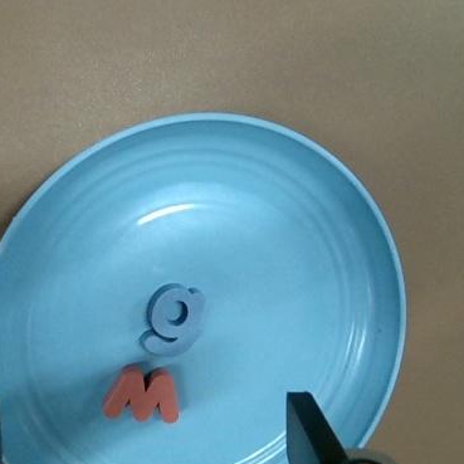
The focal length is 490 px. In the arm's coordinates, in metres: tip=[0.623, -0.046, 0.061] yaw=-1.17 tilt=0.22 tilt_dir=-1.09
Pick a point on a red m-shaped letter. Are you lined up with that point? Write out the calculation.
Red m-shaped letter: pixel (155, 391)
Going straight down, the gripper lands at: (121, 339)
Gap right in the picture ≈ 0.015 m
Gap up in the picture ≈ -0.025 m
Picture right, in the arm's axes = (cos(yaw), sin(yaw)) = (cos(-1.17), sin(-1.17)) = (0.390, -0.921)
Picture up, in the arm's axes = (-sin(yaw), cos(yaw)) = (0.921, 0.390)
Move = gap right × picture right + gap up × picture up = 0.015 × (0.390, -0.921) + (-0.025) × (0.921, 0.390) = (-0.017, -0.024) m
New position = tip + move = (0.623, -0.046) + (-0.017, -0.024) = (0.606, -0.070) m
Distance to move = √((-0.017)² + (-0.024)²) = 0.029 m
Lined up (within 0.02 m)? 0.029 ≥ 0.02, so no
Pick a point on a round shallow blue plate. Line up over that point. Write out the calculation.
Round shallow blue plate: pixel (230, 208)
Going straight down, the gripper lands at: (121, 339)
Gap right in the picture ≈ 0.053 m
Gap up in the picture ≈ 0.059 m
Picture right, in the arm's axes = (cos(yaw), sin(yaw)) = (cos(-1.17), sin(-1.17)) = (0.390, -0.921)
Picture up, in the arm's axes = (-sin(yaw), cos(yaw)) = (0.921, 0.390)
Move = gap right × picture right + gap up × picture up = 0.053 × (0.390, -0.921) + 0.059 × (0.921, 0.390) = (0.075, -0.026) m
New position = tip + move = (0.623, -0.046) + (0.075, -0.026) = (0.698, -0.072) m
Distance to move = √(0.075² + (-0.026)²) = 0.079 m
Lined up to begin with (within 0.02 m)? 0.079 ≥ 0.02, so no
